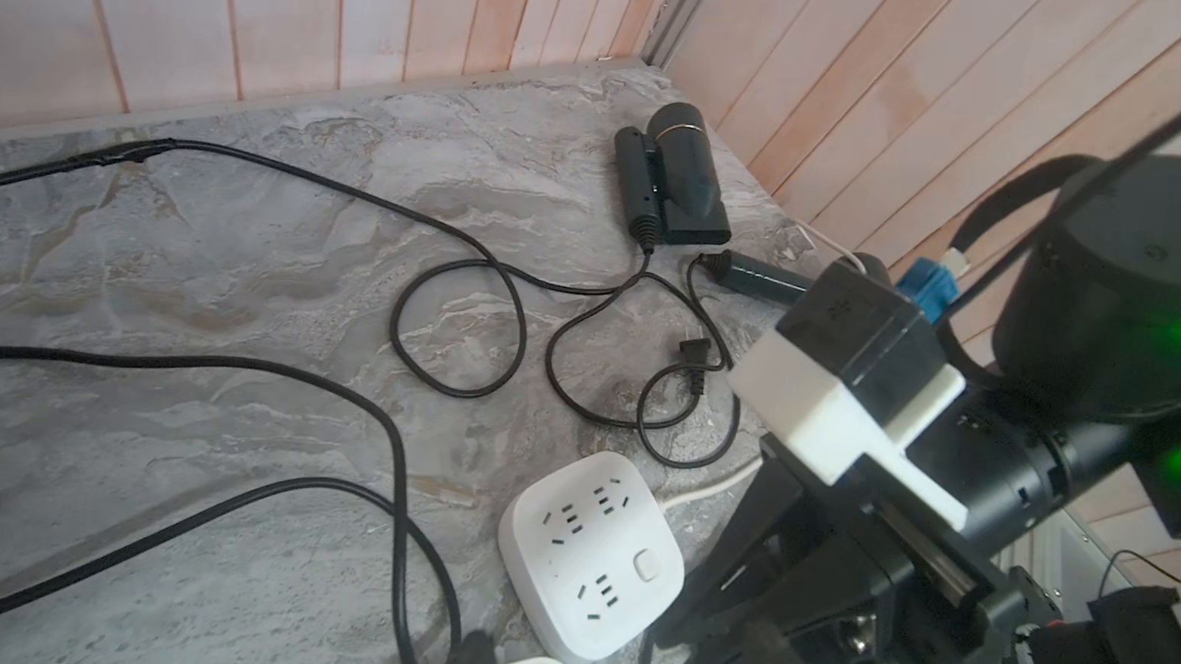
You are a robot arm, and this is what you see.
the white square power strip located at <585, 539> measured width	10 cm.
